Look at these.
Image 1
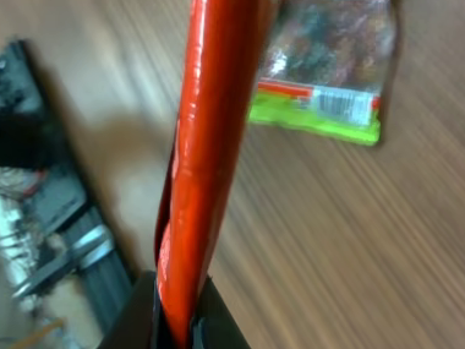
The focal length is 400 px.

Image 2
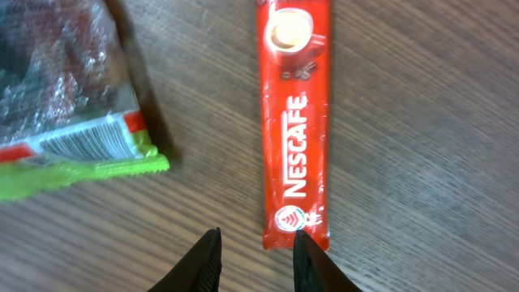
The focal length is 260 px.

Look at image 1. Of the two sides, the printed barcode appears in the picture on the right.
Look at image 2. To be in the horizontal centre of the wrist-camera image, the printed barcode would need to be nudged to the right.
